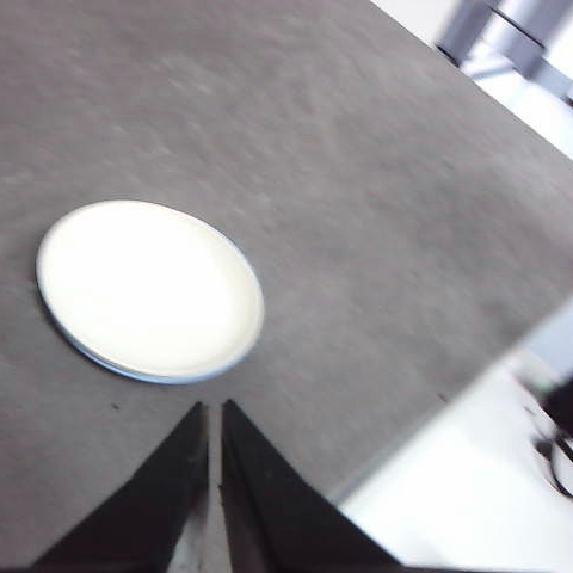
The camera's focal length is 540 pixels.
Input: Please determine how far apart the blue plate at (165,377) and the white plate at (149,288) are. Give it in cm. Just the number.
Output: 10.1
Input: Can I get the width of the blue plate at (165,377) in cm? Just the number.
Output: 21.4
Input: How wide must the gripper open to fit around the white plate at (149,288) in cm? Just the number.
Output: 21.4
